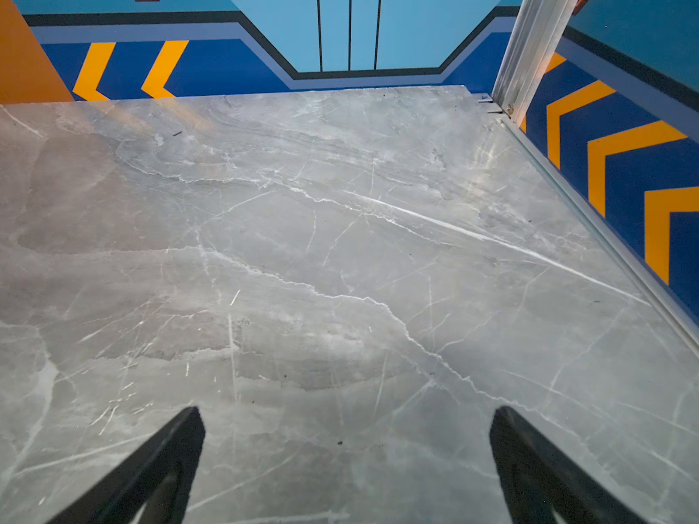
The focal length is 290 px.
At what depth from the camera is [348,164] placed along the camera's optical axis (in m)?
0.289

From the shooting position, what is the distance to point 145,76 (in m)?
0.370

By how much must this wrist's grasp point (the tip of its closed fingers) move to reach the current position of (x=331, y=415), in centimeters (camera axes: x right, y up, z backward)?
(-0.9, -2.6, -5.9)

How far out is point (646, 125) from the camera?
0.897 ft

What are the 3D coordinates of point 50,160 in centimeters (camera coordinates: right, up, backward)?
(-29.8, 9.4, -28.6)

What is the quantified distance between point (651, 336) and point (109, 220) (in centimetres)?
39.7

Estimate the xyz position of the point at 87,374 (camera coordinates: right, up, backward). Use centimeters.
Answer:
(-14.8, -5.9, -16.5)

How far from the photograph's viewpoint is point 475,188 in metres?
0.271

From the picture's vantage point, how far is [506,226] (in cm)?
24.3

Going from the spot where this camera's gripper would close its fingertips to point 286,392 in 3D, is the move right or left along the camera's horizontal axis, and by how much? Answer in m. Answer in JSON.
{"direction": "left", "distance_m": 0.034}

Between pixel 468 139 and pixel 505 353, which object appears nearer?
pixel 505 353

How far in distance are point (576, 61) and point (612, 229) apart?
7.35 inches

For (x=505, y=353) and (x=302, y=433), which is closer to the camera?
(x=302, y=433)

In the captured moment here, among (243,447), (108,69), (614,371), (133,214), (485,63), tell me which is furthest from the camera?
(485,63)

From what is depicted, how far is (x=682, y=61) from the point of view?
24.4cm

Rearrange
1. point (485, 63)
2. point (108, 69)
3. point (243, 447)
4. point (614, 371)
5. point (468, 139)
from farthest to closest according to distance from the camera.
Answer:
point (485, 63) → point (108, 69) → point (468, 139) → point (614, 371) → point (243, 447)

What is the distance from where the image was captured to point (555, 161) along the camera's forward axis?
37.9 cm

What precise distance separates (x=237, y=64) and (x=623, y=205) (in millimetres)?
468

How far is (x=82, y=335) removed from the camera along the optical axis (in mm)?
178

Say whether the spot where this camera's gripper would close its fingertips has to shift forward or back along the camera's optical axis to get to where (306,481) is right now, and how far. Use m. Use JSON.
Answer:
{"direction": "forward", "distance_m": 0.043}

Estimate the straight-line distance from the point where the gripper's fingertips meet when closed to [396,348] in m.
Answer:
0.087

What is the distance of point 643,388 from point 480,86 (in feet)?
1.339

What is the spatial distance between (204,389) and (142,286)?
8.9cm

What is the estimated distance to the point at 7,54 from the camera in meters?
0.337

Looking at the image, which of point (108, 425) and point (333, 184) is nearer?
point (108, 425)

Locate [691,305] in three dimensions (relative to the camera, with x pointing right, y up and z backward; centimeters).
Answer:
(29.1, -3.4, -25.4)

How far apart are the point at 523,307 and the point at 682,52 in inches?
9.96
